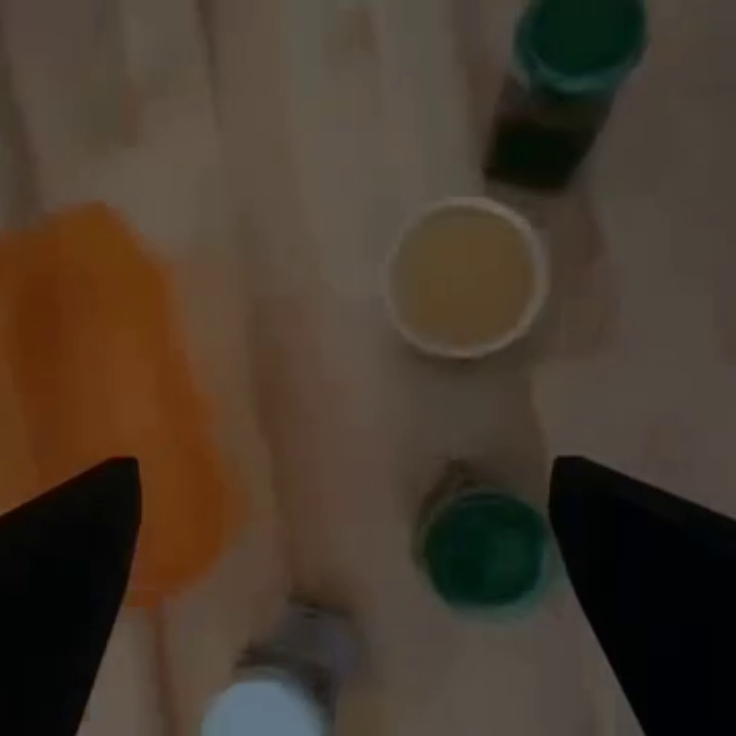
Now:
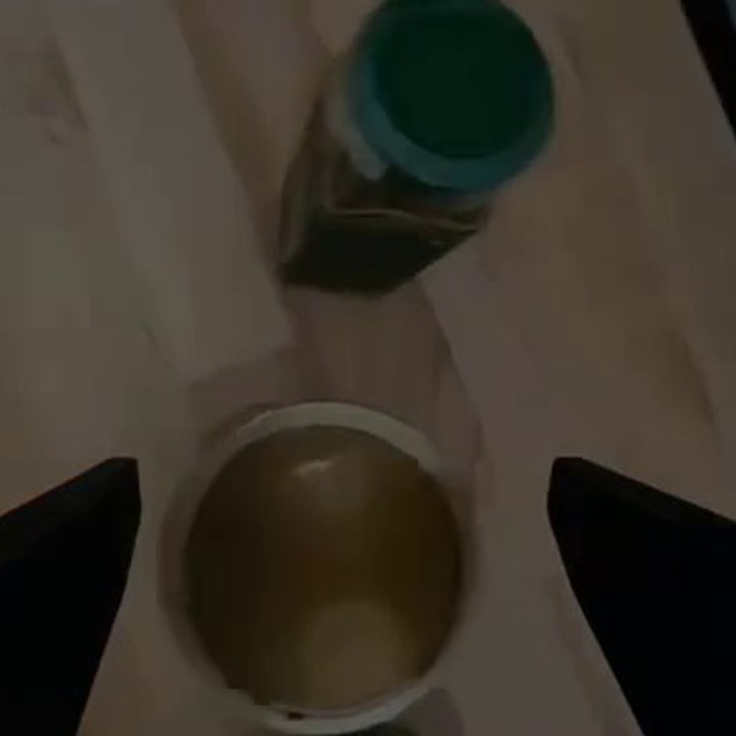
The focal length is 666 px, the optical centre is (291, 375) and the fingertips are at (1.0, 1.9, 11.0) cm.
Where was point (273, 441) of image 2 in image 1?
[443, 208]
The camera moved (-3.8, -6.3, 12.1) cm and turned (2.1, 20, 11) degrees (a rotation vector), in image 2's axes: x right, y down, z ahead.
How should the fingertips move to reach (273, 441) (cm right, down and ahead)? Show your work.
Match in image 1: (443, 208)
Lens distortion: small
Without the rotation = (443, 208) rotated by (-2.1, -20, -11) degrees = (177, 232)
Parallax in y = 232 - 441 = -209 px
Pixels from centre = 232 - 375 = -143 px
Depth = (focal length · move down - pixels from centre · move ahead) / parallax = (666 · (-6.3) - (-143) · 12.1) / (-209) = (-4195.8 - (-1730.3)) / (-209) = -2465.5 / (-209) = 11.8 cm
Right of the camera = (x - centre x) · depth / focal length = (273 - 291) · 11.8 / 666 = -0.3 cm
Down from the camera = (y - centre y) · depth / focal length = (441 - 375) · 11.8 / 666 = 1.2 cm
From the fingertips = (right, down, depth) - fingertips = (-0.3, 1.2, 11.8) - (1.0, 1.9, 11.0) = (-1.3, -0.7, 0.8) cm
Between the fingers? maybe
